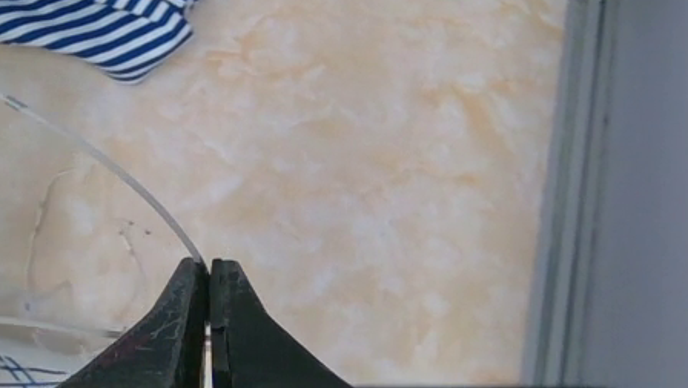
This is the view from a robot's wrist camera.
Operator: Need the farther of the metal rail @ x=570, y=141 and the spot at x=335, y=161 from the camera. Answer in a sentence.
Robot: Of the metal rail @ x=570, y=141 and the spot at x=335, y=161, the camera is farther from the metal rail @ x=570, y=141.
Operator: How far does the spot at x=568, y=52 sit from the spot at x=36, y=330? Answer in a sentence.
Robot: distance from the spot at x=36, y=330 to the spot at x=568, y=52 is roughly 40.9 cm
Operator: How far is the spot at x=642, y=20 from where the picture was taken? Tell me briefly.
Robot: The scene depth at the spot at x=642, y=20 is 55.5 cm.
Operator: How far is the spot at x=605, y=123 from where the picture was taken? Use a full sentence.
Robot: The camera's distance to the spot at x=605, y=123 comes out to 53.6 cm.
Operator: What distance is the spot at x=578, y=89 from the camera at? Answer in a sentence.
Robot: From the viewpoint of this photo, the spot at x=578, y=89 is 51.4 cm away.
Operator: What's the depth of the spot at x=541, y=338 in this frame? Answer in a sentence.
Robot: Along the camera's viewing axis, the spot at x=541, y=338 is 47.3 cm out.
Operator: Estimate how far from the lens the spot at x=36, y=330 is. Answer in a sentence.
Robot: Looking through the camera, the spot at x=36, y=330 is about 34.6 cm away.
